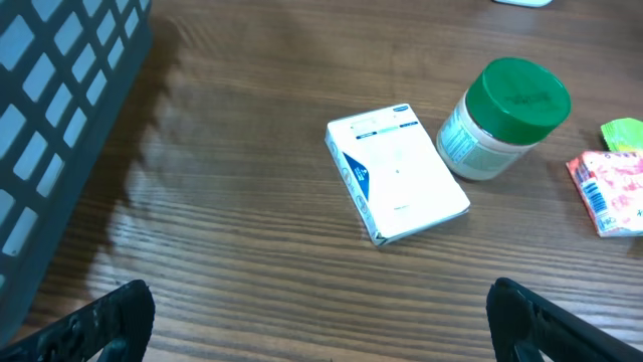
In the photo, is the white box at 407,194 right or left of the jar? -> left
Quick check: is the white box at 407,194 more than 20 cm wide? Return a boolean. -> False
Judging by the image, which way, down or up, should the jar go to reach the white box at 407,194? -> down
